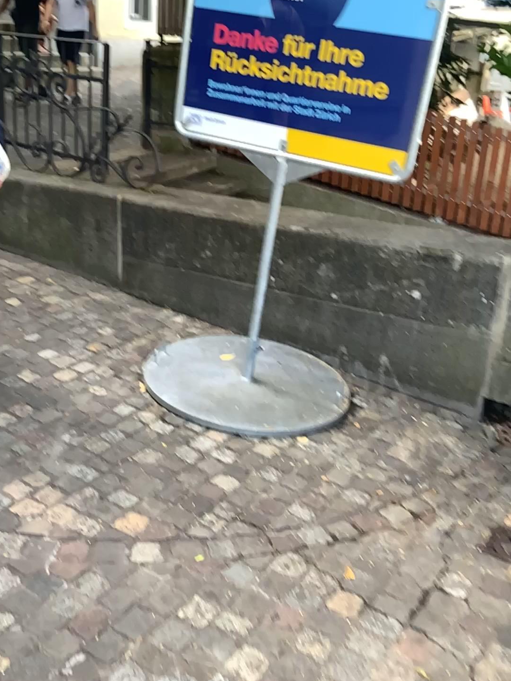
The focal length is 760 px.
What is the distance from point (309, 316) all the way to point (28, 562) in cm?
201

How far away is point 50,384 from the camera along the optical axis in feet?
10.4

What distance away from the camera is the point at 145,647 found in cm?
192

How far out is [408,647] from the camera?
2.02 meters

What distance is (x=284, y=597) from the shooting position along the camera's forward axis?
2.16 meters

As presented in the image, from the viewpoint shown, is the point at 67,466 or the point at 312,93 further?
the point at 312,93

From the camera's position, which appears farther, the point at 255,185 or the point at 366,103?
the point at 255,185

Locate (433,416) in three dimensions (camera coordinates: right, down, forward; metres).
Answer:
(0.80, 0.34, 3.43)

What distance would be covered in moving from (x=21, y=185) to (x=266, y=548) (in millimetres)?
3007

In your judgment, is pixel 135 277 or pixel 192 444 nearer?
pixel 192 444

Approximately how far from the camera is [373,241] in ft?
11.6

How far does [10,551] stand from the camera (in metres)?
2.21

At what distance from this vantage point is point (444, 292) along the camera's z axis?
3428 millimetres

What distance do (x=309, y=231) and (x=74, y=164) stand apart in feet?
5.42

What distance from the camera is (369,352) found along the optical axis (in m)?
3.69

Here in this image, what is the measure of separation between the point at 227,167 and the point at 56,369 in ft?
5.86

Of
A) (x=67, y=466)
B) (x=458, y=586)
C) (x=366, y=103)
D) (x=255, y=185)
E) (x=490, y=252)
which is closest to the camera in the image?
(x=458, y=586)

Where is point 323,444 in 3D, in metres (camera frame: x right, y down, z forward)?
(0.27, 0.42, 3.04)

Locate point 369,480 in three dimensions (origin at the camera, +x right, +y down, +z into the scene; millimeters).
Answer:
(421, 516, 2829)

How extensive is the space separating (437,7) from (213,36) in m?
0.92

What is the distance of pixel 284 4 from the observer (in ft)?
9.49

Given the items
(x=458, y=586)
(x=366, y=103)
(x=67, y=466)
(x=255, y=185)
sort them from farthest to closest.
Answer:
(x=255, y=185) > (x=366, y=103) > (x=67, y=466) > (x=458, y=586)

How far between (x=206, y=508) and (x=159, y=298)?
1868 millimetres
